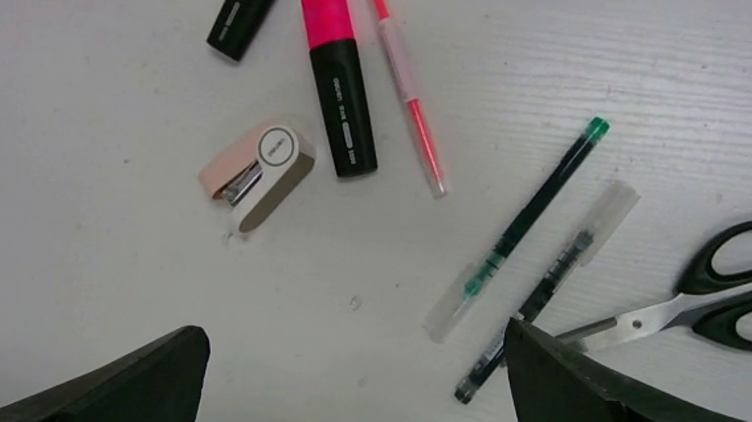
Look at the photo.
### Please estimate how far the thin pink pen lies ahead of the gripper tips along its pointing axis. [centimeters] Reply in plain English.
The fingertips would draw even with the thin pink pen after a forward move of 20.1 centimetres.

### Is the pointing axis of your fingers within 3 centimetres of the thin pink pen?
Yep.

